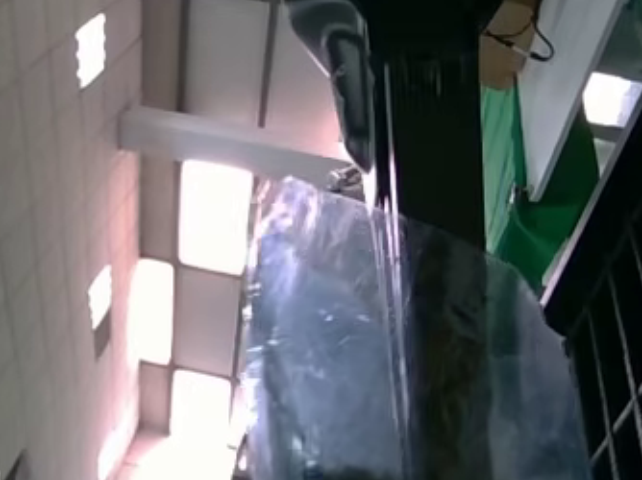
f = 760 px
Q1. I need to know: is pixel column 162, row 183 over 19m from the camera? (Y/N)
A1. N

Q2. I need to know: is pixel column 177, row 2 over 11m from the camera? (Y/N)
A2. N

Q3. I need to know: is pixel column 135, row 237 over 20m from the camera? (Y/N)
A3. N

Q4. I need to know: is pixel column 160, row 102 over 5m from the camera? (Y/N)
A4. Y

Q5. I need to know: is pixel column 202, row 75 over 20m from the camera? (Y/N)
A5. N

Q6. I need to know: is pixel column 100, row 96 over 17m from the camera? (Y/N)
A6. N

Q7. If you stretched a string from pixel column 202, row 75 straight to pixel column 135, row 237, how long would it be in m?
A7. 2.10m

